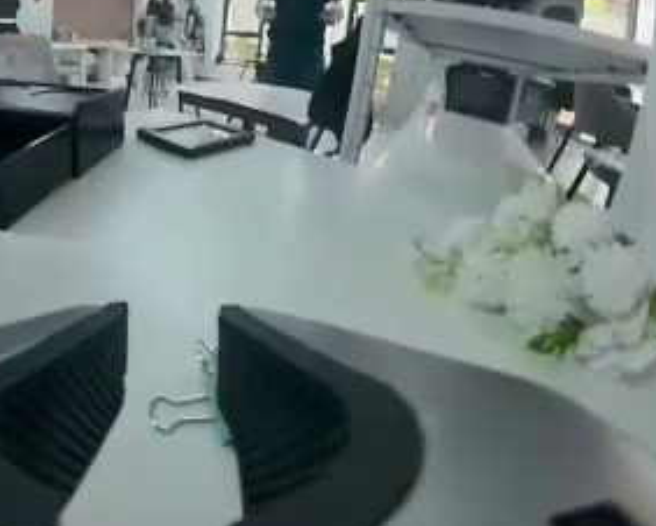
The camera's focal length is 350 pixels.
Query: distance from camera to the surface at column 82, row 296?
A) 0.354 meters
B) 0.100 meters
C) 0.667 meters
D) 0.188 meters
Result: D
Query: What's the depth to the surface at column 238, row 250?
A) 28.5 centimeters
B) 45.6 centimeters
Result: A
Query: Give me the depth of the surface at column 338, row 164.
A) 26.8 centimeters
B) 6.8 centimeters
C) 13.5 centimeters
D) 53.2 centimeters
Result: D
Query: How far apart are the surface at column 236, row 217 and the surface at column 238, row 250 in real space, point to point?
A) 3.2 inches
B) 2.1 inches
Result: B
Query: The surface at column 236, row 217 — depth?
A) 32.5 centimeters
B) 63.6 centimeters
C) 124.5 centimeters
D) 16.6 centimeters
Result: A
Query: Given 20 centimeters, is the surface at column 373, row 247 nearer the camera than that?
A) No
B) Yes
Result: A
